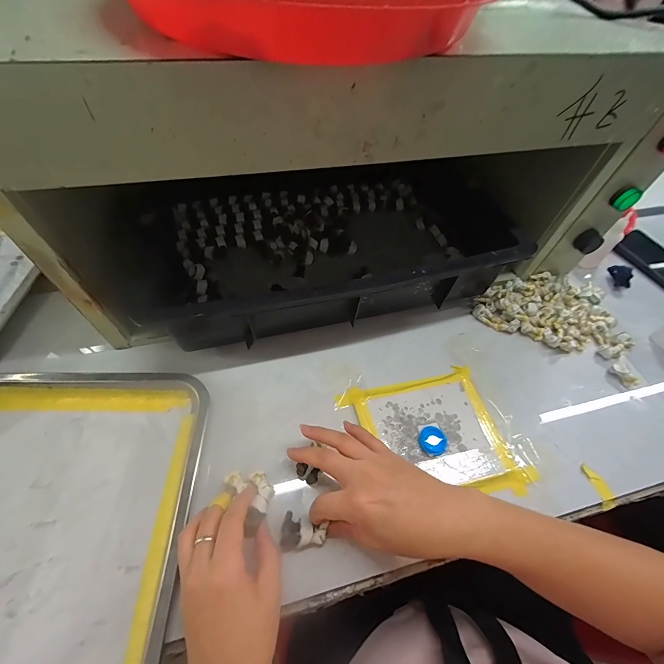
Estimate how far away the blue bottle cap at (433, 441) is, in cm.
34.6
